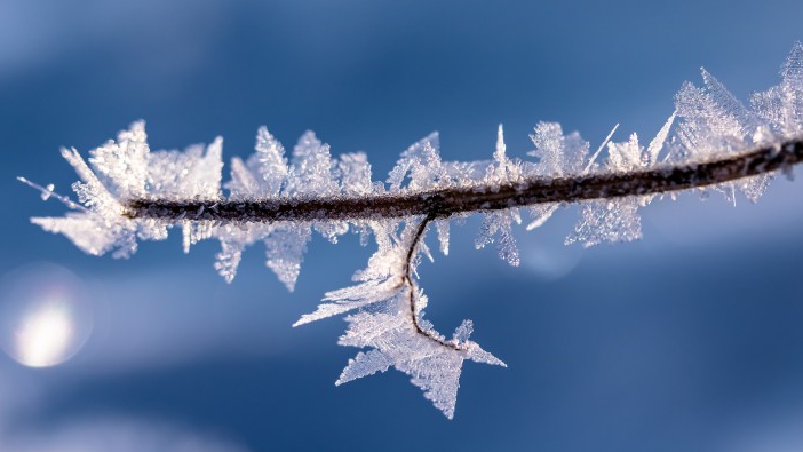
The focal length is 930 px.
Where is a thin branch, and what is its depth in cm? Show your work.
Pixel: (413, 285)
Edge pixels: (420, 222), (426, 336)
Size in the image = √((426 − 420)² + (336 − 222)²) = 114 px
True size ≈ 1.4 cm
Depth = focal length × true size / size in the image = 930 × 1.4 / 114 = 11.4 cm
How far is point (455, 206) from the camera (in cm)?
10.3
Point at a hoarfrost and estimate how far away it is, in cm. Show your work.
Pixel: (411, 349)
Edge pixels: (346, 319), (505, 365)
Size in the image = √((505 − 346)² + (365 − 319)²) = 166 px
True size ≈ 2.0 cm
Depth = focal length × true size / size in the image = 930 × 2.0 / 166 = 11.2 cm
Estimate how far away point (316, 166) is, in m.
0.11
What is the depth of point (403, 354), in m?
0.12
